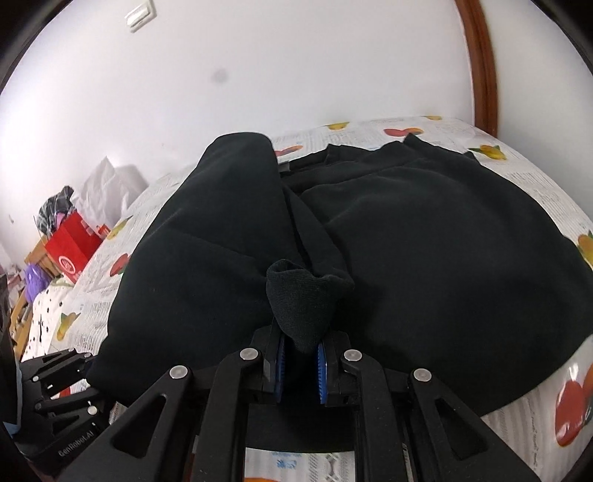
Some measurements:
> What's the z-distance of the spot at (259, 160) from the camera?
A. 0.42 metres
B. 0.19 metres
B
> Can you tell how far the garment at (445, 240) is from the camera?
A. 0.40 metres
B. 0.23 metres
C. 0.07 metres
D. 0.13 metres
D
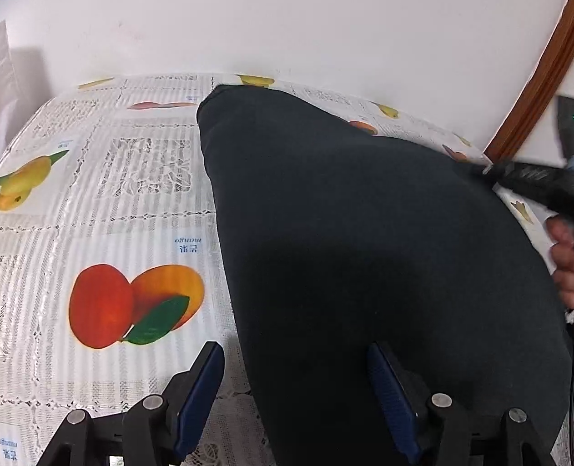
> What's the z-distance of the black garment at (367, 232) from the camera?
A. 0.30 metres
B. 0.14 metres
B
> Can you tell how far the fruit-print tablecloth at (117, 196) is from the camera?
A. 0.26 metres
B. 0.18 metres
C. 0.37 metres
B
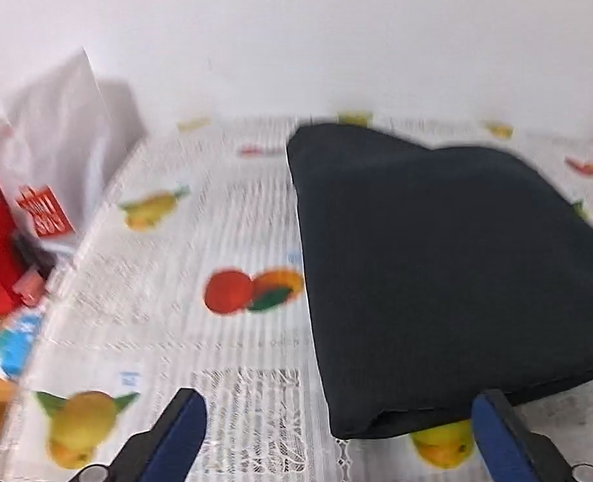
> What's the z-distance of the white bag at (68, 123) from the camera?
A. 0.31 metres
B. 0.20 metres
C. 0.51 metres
C
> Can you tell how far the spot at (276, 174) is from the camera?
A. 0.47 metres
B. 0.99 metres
A
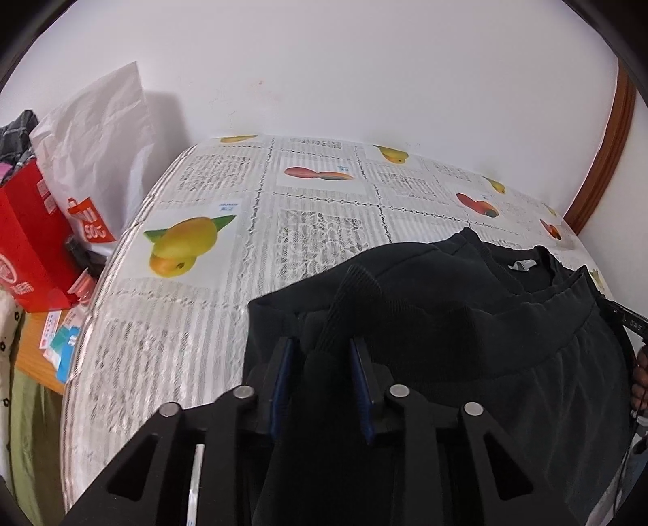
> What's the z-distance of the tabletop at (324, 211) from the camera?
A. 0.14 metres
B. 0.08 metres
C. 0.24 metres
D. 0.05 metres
C
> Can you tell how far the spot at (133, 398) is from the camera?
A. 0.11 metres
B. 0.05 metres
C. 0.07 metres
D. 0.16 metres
A
